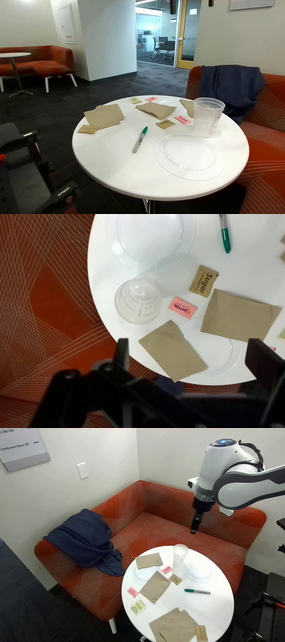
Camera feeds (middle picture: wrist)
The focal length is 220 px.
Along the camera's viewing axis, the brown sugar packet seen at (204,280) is 49.2 cm out.
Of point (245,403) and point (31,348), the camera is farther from point (31,348).
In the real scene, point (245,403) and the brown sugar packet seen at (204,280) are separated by 43.2 cm, point to point.
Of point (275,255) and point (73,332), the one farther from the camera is point (73,332).
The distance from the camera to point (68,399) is 9.1 cm.
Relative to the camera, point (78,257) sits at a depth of 77.8 cm.
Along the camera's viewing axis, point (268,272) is 47.3 cm out.
